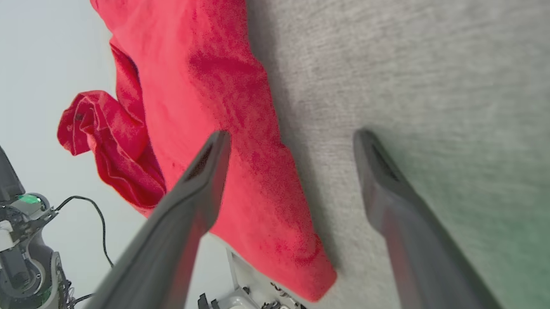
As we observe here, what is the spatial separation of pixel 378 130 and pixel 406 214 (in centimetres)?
3.4

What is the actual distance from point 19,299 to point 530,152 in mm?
415

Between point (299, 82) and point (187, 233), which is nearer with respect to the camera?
point (187, 233)

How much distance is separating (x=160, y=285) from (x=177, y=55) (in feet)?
0.332

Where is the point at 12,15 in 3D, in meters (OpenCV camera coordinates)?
(-0.662, -0.349, 0.749)

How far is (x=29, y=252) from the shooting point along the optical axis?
0.313 metres

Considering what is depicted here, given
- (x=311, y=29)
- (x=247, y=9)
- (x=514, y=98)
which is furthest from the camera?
(x=247, y=9)

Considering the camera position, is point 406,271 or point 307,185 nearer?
point 406,271

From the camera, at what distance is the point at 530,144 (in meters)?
0.066

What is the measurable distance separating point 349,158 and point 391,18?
0.175 feet

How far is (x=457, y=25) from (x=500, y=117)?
0.024 m

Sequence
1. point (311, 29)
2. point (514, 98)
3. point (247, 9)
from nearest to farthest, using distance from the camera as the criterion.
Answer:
point (514, 98) → point (311, 29) → point (247, 9)

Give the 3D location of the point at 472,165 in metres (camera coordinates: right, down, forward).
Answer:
(0.052, 0.003, 0.079)

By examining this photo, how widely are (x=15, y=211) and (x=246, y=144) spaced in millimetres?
292

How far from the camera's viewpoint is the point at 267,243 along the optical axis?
156 millimetres

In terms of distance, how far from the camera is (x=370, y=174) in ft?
0.287

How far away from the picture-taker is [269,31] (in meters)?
0.126

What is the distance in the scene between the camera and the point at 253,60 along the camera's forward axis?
13.4cm

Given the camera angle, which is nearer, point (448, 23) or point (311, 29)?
point (448, 23)

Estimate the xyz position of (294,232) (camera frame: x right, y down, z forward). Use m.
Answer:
(0.009, 0.034, 0.142)

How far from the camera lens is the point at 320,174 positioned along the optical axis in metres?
0.135

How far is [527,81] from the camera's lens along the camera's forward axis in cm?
6.1

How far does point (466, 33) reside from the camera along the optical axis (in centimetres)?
6.7
